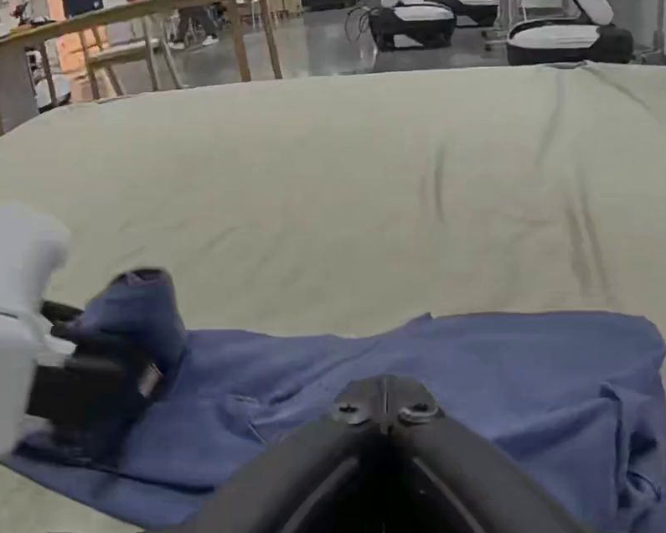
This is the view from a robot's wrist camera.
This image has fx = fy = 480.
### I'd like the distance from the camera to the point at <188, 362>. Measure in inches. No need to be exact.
12 in

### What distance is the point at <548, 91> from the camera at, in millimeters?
800 mm

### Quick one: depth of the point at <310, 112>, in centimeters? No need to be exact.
86 cm

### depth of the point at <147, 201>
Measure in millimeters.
611 mm

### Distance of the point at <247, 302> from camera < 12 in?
No

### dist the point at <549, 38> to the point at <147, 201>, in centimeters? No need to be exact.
228 cm

